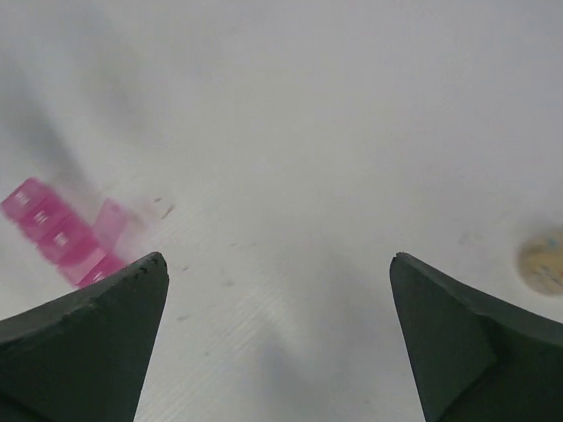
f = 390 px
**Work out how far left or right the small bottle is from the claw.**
The side-to-side move that centers the gripper on the small bottle is 19.9 centimeters right.

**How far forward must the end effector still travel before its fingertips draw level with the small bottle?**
Moving straight along its axis, the tool tip reaches the level of the small bottle after 6.9 centimeters.

